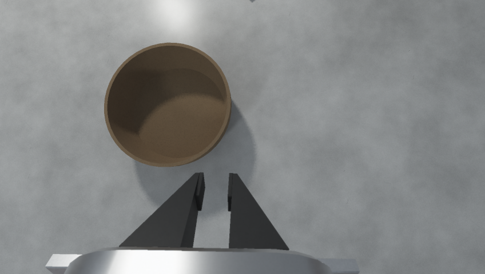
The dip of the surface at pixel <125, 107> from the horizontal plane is 75°.
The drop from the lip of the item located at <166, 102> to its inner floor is 4 cm.
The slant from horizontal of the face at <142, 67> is 82°.
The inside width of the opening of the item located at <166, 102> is 12 cm.
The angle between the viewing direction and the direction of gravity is 8°.
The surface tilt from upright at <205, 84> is 90°.
